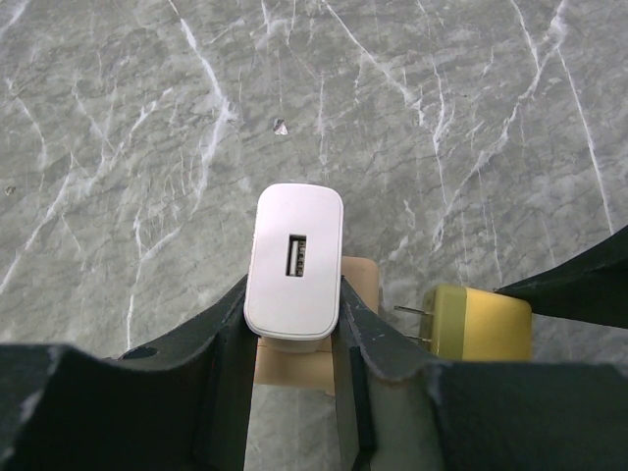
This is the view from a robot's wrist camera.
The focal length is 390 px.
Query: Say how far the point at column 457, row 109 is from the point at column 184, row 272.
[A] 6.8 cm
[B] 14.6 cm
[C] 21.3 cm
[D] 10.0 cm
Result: C
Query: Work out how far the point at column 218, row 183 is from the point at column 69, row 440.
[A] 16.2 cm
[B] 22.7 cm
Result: B
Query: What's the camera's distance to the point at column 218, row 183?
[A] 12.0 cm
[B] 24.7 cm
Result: B
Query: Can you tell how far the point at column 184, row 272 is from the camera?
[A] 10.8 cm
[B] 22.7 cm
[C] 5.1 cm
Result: B
